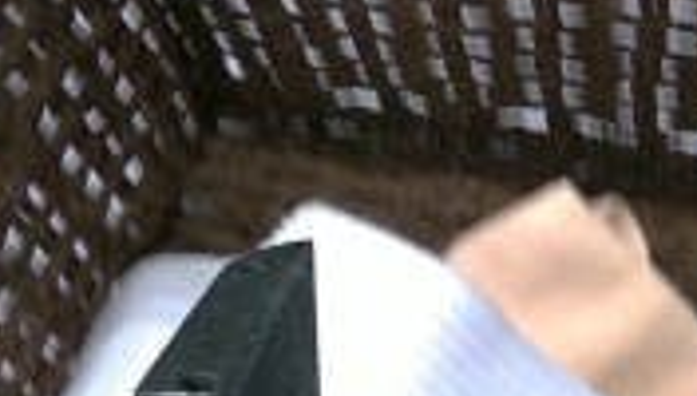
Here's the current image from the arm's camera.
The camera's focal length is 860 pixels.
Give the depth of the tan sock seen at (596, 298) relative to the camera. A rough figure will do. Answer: approx. 0.19 m
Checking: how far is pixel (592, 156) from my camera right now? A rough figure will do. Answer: approx. 0.24 m
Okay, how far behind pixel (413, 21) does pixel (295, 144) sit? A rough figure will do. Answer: approx. 0.04 m
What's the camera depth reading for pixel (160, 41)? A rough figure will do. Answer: approx. 0.23 m
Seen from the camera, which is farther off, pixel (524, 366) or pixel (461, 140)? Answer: pixel (461, 140)
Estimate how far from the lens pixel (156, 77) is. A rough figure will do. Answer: approx. 0.24 m
